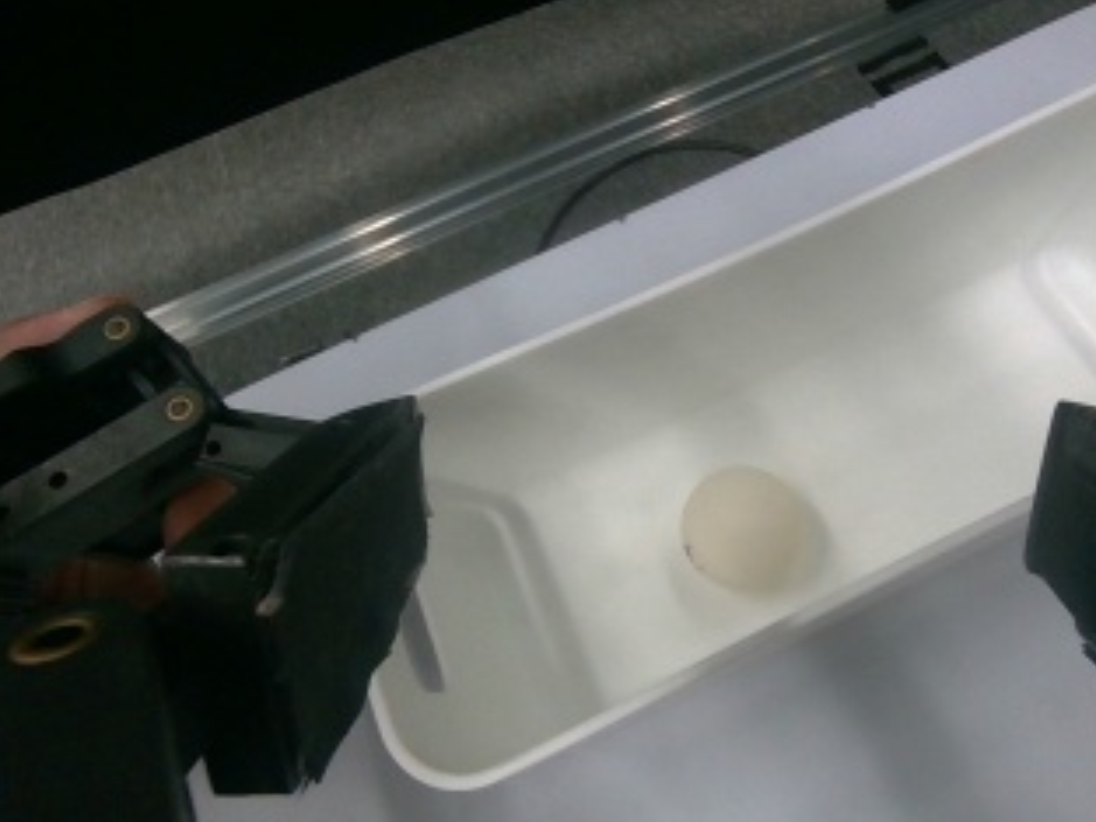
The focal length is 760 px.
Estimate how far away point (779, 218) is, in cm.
33.2
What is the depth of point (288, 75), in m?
1.170
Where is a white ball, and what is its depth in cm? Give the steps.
Pixel: (747, 515)
Endpoints: (684, 528), (810, 528)
Apparent span = 810 - 684 = 126 px
True span ≈ 4.5 cm
Depth = focal length * true span / apparent span = 760 * 4.5 / 126 = 27.1 cm
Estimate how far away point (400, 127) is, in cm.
130.8
